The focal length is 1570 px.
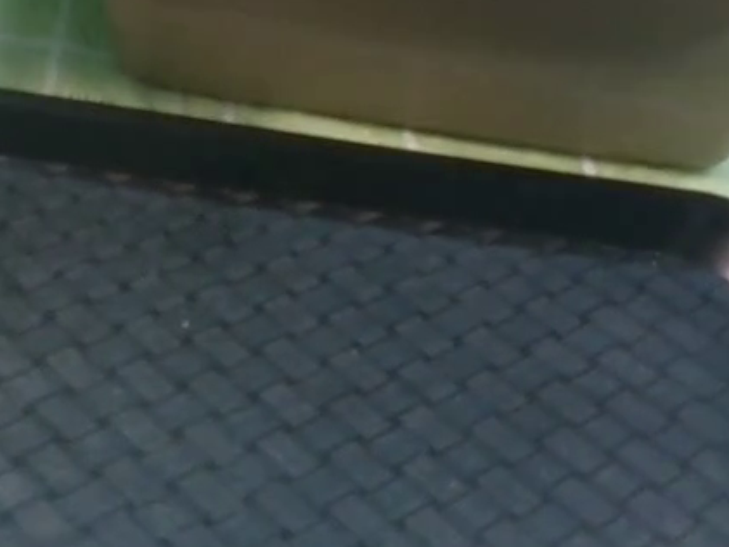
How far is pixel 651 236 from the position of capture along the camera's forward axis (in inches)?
15.17

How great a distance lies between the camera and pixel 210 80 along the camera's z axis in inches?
16.18

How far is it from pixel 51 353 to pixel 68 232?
1.63 inches

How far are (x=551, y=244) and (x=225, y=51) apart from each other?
9.6 centimetres

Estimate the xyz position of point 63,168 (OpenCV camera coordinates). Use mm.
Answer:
(-71, -25, 370)

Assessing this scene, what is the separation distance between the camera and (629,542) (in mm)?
307

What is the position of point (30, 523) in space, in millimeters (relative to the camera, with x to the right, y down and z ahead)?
(-61, 46, 282)

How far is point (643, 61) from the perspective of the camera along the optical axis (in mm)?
395

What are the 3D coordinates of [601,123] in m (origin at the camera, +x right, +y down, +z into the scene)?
(0.060, -0.038, 0.416)

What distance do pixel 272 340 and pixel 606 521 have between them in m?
0.079

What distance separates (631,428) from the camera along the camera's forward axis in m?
0.333

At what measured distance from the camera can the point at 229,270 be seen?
350mm

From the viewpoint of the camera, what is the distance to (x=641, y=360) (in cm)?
35.0

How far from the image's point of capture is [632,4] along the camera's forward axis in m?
0.379

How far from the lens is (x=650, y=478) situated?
321 mm

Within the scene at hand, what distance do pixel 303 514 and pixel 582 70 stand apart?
6.08 inches
